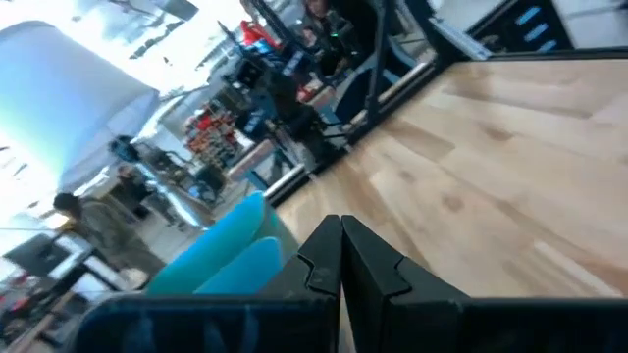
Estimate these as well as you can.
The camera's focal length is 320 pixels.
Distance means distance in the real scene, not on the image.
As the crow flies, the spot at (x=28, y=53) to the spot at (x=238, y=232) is 17.7in.
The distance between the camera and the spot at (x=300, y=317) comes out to 1.3in.
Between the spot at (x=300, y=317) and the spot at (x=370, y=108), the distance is 31.2in.
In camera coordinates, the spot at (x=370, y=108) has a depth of 31.2in.
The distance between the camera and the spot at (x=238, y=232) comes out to 22.6in.
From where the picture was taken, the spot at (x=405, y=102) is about 31.2in away.
